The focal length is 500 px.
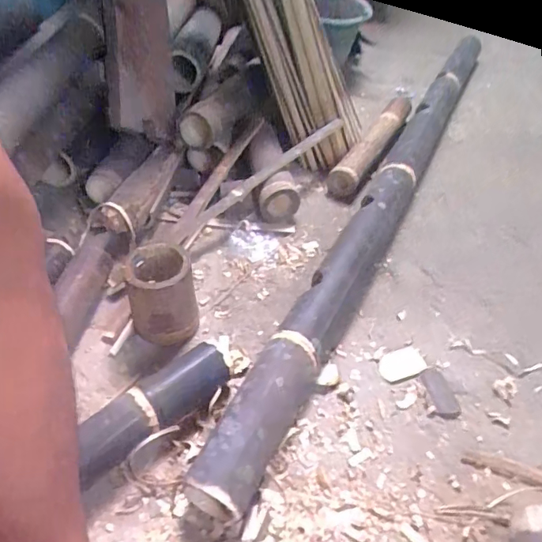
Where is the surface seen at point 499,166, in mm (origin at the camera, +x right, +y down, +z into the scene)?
(471, -215, 1022)

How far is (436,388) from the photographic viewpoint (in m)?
0.65

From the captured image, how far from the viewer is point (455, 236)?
0.87 metres

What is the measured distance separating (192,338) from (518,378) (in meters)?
0.45

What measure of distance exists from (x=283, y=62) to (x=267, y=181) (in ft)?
1.22

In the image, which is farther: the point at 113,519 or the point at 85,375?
the point at 85,375

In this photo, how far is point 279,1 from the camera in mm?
997

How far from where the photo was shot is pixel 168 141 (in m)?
0.90

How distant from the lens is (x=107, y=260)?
74.3 centimetres

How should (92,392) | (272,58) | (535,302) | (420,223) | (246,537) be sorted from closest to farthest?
(246,537) → (92,392) → (535,302) → (420,223) → (272,58)

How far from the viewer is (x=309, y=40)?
1.04 meters

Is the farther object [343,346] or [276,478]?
[343,346]

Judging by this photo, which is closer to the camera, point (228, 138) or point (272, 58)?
point (228, 138)

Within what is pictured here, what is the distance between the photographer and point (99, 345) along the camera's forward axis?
669 millimetres

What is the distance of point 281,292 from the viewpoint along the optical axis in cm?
76.4

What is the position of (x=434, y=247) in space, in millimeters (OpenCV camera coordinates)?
(276, -39, 841)

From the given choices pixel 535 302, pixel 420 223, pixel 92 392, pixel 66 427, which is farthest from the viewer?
pixel 420 223

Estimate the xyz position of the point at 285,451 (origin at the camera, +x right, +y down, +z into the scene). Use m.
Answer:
(0.017, 0.209, 0.575)

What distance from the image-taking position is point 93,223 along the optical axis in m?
0.80

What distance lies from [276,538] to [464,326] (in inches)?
15.82

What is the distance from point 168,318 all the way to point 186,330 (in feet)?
0.13

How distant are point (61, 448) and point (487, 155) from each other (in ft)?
3.31

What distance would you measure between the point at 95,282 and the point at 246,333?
224mm
